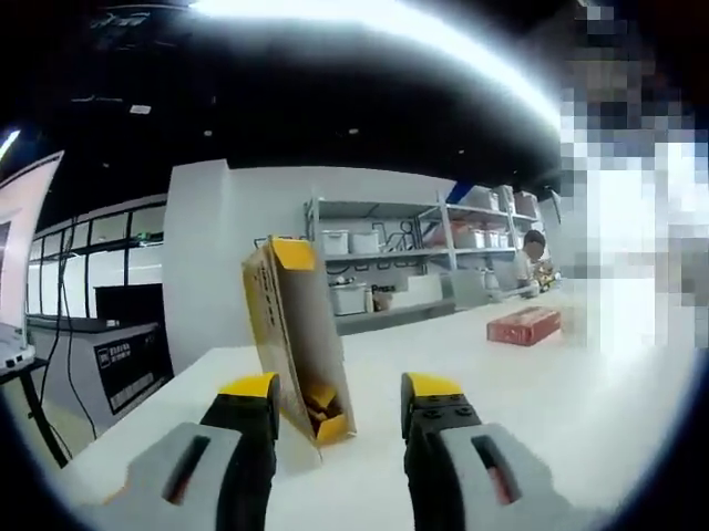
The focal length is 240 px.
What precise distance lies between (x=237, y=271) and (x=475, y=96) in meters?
3.123

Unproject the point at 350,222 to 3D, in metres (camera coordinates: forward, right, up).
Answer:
(2.630, 0.026, 0.512)

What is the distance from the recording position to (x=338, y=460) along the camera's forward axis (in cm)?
19.1

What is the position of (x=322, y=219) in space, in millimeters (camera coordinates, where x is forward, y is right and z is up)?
(2543, -279, 534)

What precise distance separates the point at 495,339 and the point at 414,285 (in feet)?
5.678

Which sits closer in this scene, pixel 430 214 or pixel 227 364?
pixel 227 364

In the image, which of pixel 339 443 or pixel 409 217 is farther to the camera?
pixel 409 217

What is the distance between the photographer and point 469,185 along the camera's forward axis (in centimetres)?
330.2

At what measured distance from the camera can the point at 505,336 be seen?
0.470 metres

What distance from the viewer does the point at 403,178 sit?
299.0cm

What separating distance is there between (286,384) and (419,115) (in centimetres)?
270.6

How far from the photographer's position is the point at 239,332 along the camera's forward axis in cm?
214.1

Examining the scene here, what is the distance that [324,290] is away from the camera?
0.232 metres

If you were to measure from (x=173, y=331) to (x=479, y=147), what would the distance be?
14.341 feet

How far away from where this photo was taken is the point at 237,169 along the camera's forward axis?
7.802 ft

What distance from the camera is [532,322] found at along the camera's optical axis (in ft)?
1.374

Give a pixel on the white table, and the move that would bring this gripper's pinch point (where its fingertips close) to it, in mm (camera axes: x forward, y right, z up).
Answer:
(532, 386), offset (121, 288, -134)

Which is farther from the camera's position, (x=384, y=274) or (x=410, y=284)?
(x=384, y=274)
